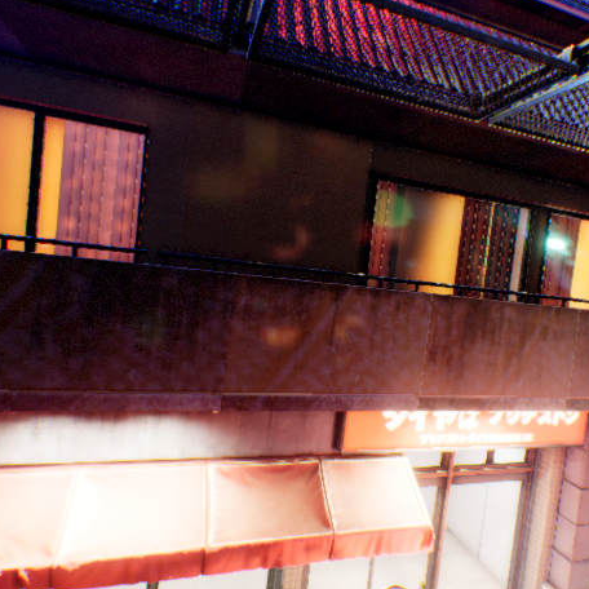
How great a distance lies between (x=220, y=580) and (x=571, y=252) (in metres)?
8.23

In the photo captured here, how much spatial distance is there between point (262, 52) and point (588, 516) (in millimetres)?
7853

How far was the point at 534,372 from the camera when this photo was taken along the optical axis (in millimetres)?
4527

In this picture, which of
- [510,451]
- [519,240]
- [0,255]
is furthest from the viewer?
[510,451]

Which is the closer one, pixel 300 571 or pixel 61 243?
pixel 61 243

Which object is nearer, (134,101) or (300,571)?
(134,101)

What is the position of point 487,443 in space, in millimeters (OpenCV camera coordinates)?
(2754, 2113, 5686)

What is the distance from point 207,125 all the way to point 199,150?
292 millimetres

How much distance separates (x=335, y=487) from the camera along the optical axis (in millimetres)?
4883

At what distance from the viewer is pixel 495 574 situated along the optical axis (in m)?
7.81

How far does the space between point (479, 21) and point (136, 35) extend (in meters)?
6.78

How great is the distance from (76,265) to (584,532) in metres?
7.92

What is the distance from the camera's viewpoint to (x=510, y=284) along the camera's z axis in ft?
20.8

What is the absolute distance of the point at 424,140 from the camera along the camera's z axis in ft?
16.6

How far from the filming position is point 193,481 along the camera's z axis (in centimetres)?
463

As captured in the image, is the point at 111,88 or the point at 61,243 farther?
the point at 111,88

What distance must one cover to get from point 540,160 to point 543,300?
95.4 inches

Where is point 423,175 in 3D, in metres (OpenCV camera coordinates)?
(1.74, -1.61, 5.43)

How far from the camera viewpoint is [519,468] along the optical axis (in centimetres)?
659

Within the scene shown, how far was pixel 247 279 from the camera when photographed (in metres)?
3.66

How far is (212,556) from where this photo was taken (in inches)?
162

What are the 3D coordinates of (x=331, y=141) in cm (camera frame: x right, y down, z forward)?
(47, -190, 509)

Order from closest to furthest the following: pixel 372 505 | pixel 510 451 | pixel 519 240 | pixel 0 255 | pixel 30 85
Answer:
1. pixel 0 255
2. pixel 30 85
3. pixel 372 505
4. pixel 519 240
5. pixel 510 451
